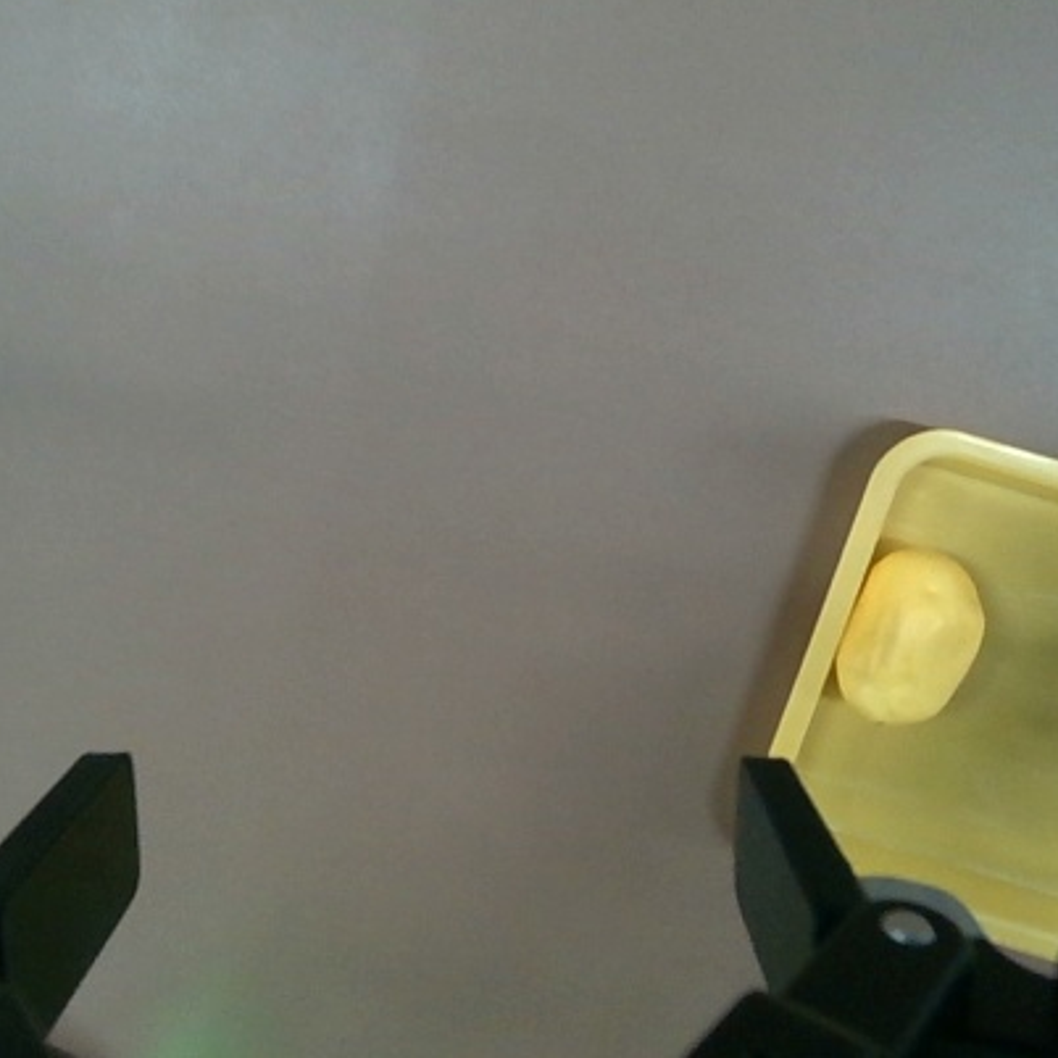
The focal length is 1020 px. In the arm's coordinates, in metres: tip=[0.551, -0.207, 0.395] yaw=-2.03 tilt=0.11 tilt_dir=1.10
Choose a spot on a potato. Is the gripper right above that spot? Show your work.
Potato: at (911, 635)
Spot straight below the gripper: (561, 488)
Gap right in the picture ≈ 0.176 m
Gap up in the picture ≈ -0.071 m
Picture right, in the arm's axes = (cos(yaw), sin(yaw)) = (cos(-2.03), sin(-2.03)) = (-0.443, -0.896)
Picture up, in the arm's axes = (-sin(yaw), cos(yaw)) = (0.896, -0.443)
Move = gap right · picture right + gap up · picture up = 0.176 · (-0.443, -0.896) + (-0.071) · (0.896, -0.443) = (-0.142, -0.126) m
Target = tip + move = (0.551, -0.207) + (-0.142, -0.126) = (0.409, -0.333) m
Length of the move = √((-0.142)² + (-0.126)²) = 0.190 m
Lined up (within 0.02 m)? 0.190 ≥ 0.02, so no
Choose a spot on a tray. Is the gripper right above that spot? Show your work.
Tray: at (814, 690)
Spot straight below the gripper: (561, 488)
Gap right in the picture ≈ 0.133 m
Gap up in the picture ≈ -0.109 m
Picture right, in the arm's axes = (cos(yaw), sin(yaw)) = (cos(-2.03), sin(-2.03)) = (-0.443, -0.896)
Picture up, in the arm's axes = (-sin(yaw), cos(yaw)) = (0.896, -0.443)
Move = gap right · picture right + gap up · picture up = 0.133 · (-0.443, -0.896) + (-0.109) · (0.896, -0.443) = (-0.157, -0.071) m
Target = tip + move = (0.551, -0.207) + (-0.157, -0.071) = (0.394, -0.278) m
Length of the move = √((-0.157)² + (-0.071)²) = 0.172 m
Lined up (within 0.02 m)? 0.172 ≥ 0.02, so no
